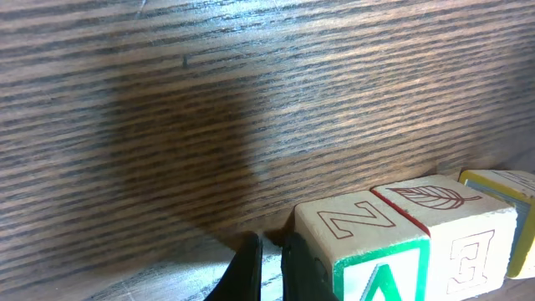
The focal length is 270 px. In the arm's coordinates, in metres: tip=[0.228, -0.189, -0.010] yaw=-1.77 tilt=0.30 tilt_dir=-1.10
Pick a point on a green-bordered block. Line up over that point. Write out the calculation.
Green-bordered block: at (369, 245)
Spot straight below the gripper: (265, 243)
Error right in the image ≈ 0.021 m
Error up in the image ≈ 0.016 m
Image right, in the arm's axes = (cos(yaw), sin(yaw)) = (cos(-1.77), sin(-1.77)) = (-0.198, -0.980)
Image up, in the arm's axes = (-sin(yaw), cos(yaw)) = (0.980, -0.198)
Move = error right × image right + error up × image up = 0.021 × (-0.198, -0.980) + 0.016 × (0.980, -0.198) = (0.012, -0.024) m
New position = tip + move = (0.228, -0.189) + (0.012, -0.024) = (0.240, -0.213) m
Distance to move = √(0.012² + (-0.024)²) = 0.027 m
Lined up before the move (within 0.02 m)? 0.027 ≥ 0.02, so no
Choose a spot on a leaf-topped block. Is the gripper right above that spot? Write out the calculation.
Leaf-topped block: at (466, 221)
Spot straight below the gripper: (265, 243)
Error right in the image ≈ 0.051 m
Error up in the image ≈ 0.020 m
Image right, in the arm's axes = (cos(yaw), sin(yaw)) = (cos(-1.77), sin(-1.77)) = (-0.198, -0.980)
Image up, in the arm's axes = (-sin(yaw), cos(yaw)) = (0.980, -0.198)
Move = error right × image right + error up × image up = 0.051 × (-0.198, -0.980) + 0.020 × (0.980, -0.198) = (0.010, -0.054) m
New position = tip + move = (0.228, -0.189) + (0.010, -0.054) = (0.238, -0.243) m
Distance to move = √(0.010² + (-0.054)²) = 0.055 m
Lined up (within 0.02 m)? 0.055 ≥ 0.02, so no
